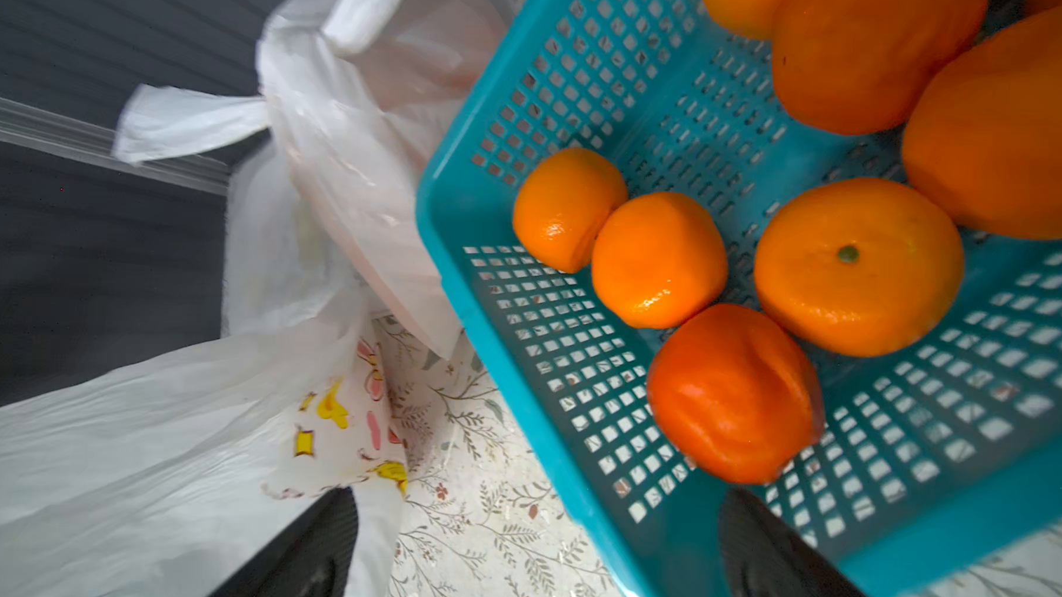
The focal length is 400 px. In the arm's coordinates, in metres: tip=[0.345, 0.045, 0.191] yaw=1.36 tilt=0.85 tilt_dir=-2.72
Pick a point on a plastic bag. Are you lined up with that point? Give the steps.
Plastic bag: at (149, 464)
Going straight down, the gripper lands at: (674, 442)
Error right in the picture ~ -0.250 m
Error up in the picture ~ -0.020 m
Picture right, in the arm's axes = (cos(yaw), sin(yaw)) = (cos(1.36), sin(1.36)) = (0.209, 0.978)
Picture up, in the arm's axes = (-sin(yaw), cos(yaw)) = (-0.978, 0.209)
Move = error right * picture right + error up * picture up = -0.250 * (0.209, 0.978) + (-0.020) * (-0.978, 0.209) = (-0.033, -0.249) m
Target = tip + move = (0.345, 0.045) + (-0.033, -0.249) = (0.312, -0.204) m
Length of the move = sqrt((-0.033)**2 + (-0.249)**2) = 0.251 m
Lined up (within 0.02 m)? 0.251 >= 0.02, so no
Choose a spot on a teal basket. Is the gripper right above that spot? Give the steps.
Teal basket: at (972, 437)
Going straight down, the gripper lands at: (674, 442)
Error right in the picture ~ 0.094 m
Error up in the picture ~ 0.014 m
Picture right, in the arm's axes = (cos(yaw), sin(yaw)) = (cos(1.36), sin(1.36)) = (0.209, 0.978)
Picture up, in the arm's axes = (-sin(yaw), cos(yaw)) = (-0.978, 0.209)
Move = error right * picture right + error up * picture up = 0.094 * (0.209, 0.978) + 0.014 * (-0.978, 0.209) = (0.006, 0.095) m
Target = tip + move = (0.345, 0.045) + (0.006, 0.095) = (0.351, 0.140) m
Length of the move = sqrt(0.006**2 + 0.095**2) = 0.095 m
Lined up (within 0.02 m)? 0.095 >= 0.02, so no
